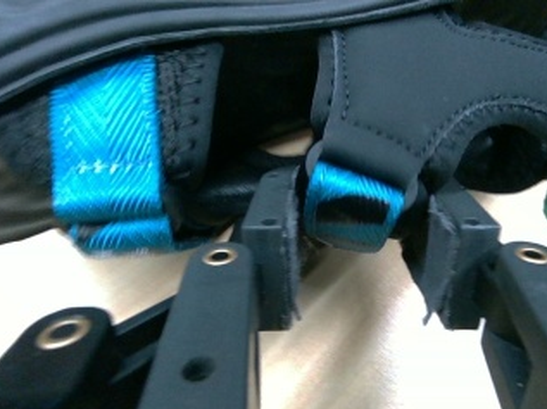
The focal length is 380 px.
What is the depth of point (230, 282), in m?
0.067
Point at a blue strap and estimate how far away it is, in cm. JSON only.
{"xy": [106, 126], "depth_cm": 9.3}
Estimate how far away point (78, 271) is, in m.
0.127
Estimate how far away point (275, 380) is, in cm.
11.1
